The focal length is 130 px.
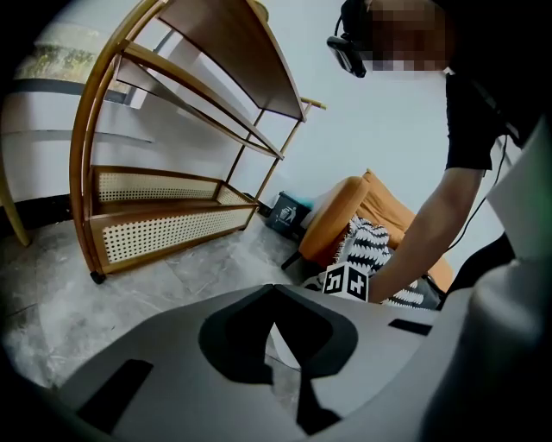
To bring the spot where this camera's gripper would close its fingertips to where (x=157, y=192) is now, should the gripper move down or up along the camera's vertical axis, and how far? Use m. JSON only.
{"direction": "up", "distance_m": 0.172}

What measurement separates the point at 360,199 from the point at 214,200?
762mm

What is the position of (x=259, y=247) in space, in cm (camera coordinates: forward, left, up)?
(70.6, 8.7, -14.5)

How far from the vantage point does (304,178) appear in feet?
3.470

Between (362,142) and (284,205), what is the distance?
2.881ft

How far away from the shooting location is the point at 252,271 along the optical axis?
519 mm

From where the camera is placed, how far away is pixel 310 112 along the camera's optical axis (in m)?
0.929

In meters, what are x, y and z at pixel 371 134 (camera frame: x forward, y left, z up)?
(0.847, -0.830, 0.749)

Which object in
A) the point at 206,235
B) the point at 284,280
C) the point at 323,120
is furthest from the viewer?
the point at 323,120

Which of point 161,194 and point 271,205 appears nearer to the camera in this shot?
point 161,194

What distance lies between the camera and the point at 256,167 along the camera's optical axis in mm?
1027

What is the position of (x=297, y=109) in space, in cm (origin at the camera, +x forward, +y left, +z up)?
(45.0, -9.4, 47.7)

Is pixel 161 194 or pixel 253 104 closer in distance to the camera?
pixel 161 194

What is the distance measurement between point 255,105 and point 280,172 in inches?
21.94

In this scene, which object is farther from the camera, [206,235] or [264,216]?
[264,216]

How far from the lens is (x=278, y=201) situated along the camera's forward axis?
957 mm

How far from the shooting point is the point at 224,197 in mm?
747

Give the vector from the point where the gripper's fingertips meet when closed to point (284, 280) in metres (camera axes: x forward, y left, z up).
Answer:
(0.464, -0.035, -0.222)

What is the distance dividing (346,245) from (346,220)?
9.4cm

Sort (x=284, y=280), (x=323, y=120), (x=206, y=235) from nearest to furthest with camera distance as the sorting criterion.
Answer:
1. (x=206, y=235)
2. (x=284, y=280)
3. (x=323, y=120)

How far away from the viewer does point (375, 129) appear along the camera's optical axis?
825 mm

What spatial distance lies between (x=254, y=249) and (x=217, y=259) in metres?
0.232

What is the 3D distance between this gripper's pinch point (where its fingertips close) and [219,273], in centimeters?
39.5

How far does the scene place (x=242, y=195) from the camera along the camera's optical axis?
69.6 cm

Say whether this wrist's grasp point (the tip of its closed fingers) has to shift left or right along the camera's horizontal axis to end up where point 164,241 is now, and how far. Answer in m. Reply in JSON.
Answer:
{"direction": "left", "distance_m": 0.308}

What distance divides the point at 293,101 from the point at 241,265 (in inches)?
27.34

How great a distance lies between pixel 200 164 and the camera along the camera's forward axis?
1.880ft
